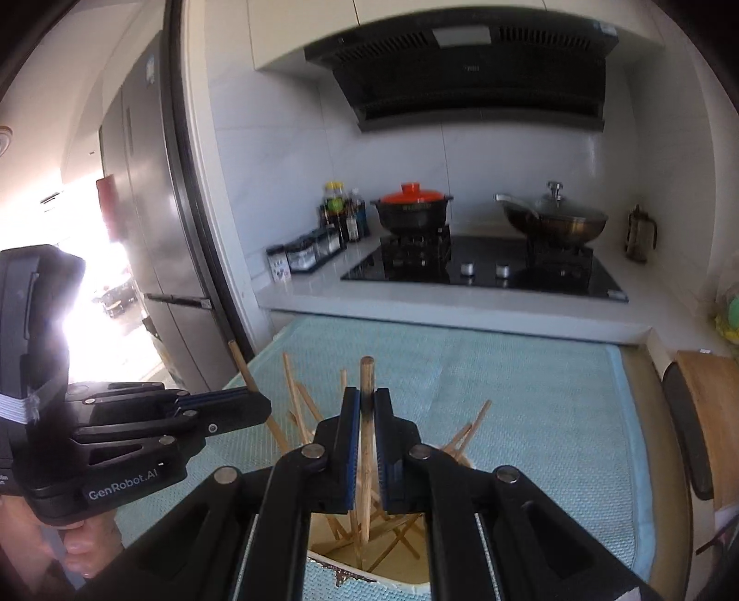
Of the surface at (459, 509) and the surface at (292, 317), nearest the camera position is the surface at (459, 509).
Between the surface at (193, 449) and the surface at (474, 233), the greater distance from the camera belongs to the surface at (474, 233).
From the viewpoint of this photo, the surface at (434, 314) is 58 cm away.
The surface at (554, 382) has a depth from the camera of 40 cm.
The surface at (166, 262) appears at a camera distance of 87 cm.
